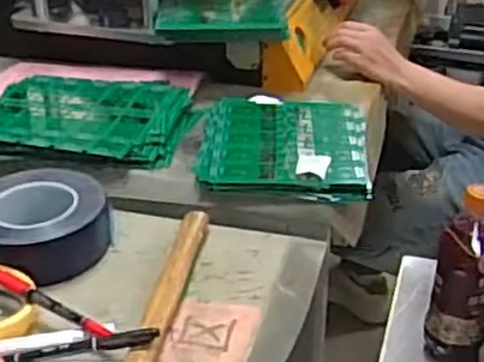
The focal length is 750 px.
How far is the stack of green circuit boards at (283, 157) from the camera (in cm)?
94.0
